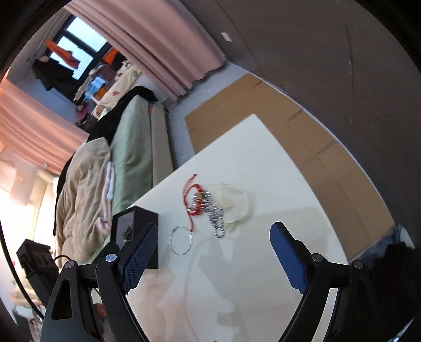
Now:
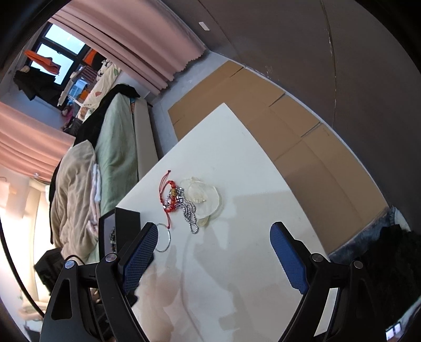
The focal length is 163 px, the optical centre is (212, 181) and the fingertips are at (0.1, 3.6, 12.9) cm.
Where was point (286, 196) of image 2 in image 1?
[313, 206]
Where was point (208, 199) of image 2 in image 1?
[237, 204]
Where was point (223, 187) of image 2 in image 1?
[254, 193]
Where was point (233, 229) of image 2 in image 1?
[260, 234]
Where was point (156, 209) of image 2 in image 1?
[177, 211]
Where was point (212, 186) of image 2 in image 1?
[243, 191]
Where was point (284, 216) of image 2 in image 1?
[309, 225]
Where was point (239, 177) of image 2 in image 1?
[269, 185]
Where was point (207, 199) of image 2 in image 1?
[236, 205]
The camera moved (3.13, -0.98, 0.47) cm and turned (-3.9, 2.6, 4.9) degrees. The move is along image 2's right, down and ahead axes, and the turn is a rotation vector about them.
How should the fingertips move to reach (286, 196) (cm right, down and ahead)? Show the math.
Same point in image 1: (313, 206)
Lens distortion: too large to triangulate
Estimated depth ≈ 16.3 cm
Right of the camera ≈ 8.0 cm
Down from the camera ≈ 1.7 cm
Offset = (right, down, depth) - fingertips = (8.0, 1.7, 16.3) - (0.1, 3.6, 12.9) = (7.9, -1.9, 3.4) cm
Between the fingers? no
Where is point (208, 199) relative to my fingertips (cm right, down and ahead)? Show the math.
Same point in image 1: (237, 204)
Lens distortion: small
Corrected for the turn = (237, 204) rotated by (3.9, -2.6, -4.9) degrees = (231, 191)
Parallax in x = 231 - 208 = 23 px
Pixels from centre = 231 - 212 = 19 px
Depth = (focal length * move right - pixels from centre * move ahead) / parallax = (163 * 3.13 - 19 * 0.47) / 23 = (510.19 - 8.93) / 23 = 501.26 / 23 = 21.8 cm
Right of the camera = (x - centre x) * depth / focal length = (208 - 212) * 21.8 / 163 = -0.5 cm
Down from the camera = (y - centre y) * depth / focal length = (199 - 181) * 21.8 / 163 = 2.4 cm
Offset = (right, down, depth) - fingertips = (-0.5, 2.4, 21.8) - (0.1, 3.6, 12.9) = (-0.6, -1.2, 8.9) cm
Between the fingers? no
